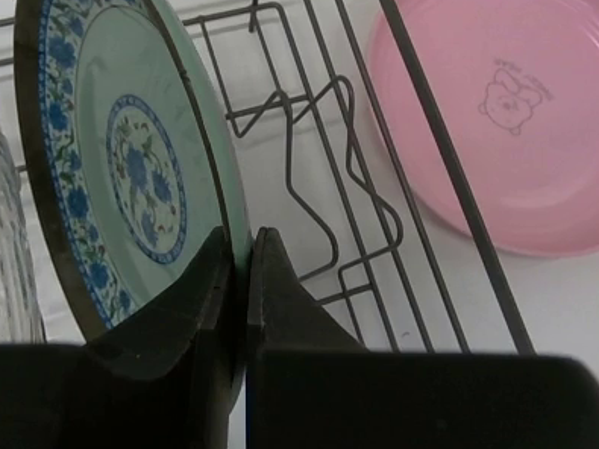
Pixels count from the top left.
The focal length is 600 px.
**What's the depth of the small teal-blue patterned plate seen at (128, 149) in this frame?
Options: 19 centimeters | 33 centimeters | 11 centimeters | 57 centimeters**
19 centimeters

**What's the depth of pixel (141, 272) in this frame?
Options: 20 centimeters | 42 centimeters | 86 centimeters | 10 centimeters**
20 centimeters

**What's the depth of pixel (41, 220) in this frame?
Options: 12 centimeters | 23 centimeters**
23 centimeters

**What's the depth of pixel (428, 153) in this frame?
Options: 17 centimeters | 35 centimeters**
35 centimeters

